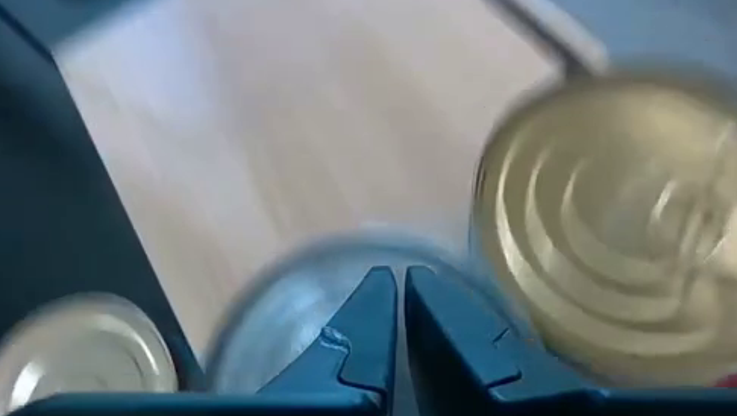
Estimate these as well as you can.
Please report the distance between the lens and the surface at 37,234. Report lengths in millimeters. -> Around 240 millimeters
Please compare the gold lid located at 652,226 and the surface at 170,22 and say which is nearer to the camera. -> The gold lid located at 652,226
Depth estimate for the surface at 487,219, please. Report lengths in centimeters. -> Around 13.3 centimeters
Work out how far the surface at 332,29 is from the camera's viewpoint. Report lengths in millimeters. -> Around 247 millimeters
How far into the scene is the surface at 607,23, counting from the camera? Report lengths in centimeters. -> Around 25.6 centimeters
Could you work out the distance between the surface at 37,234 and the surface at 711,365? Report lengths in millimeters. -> Around 275 millimeters
